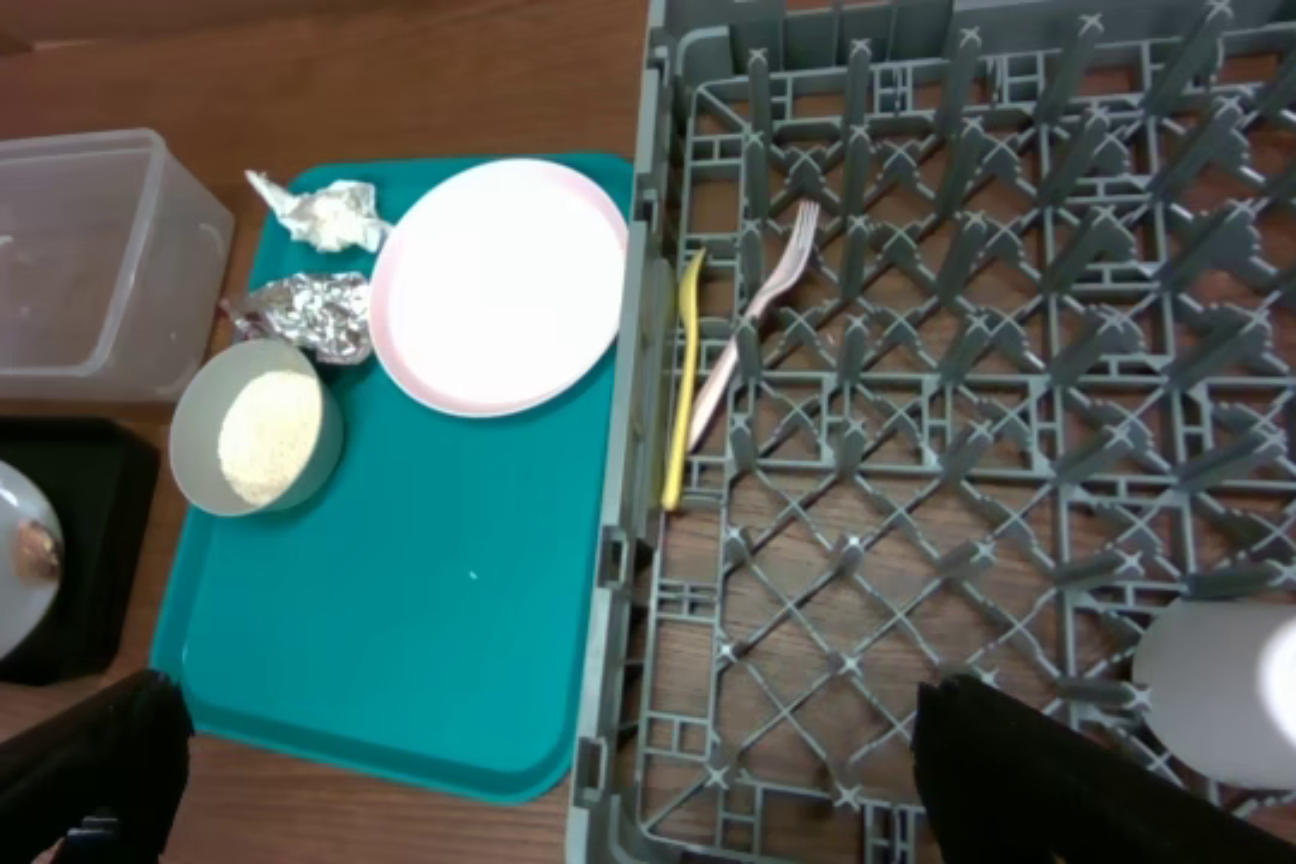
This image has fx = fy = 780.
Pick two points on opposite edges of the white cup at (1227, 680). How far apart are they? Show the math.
True size ≈ 7.3 cm
Opposite edges: (1227, 603), (1227, 783)
Apparent size = 783 - 603 = 180 px
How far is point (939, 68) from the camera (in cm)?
46.5
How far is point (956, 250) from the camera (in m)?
0.39
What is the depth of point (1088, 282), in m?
0.42
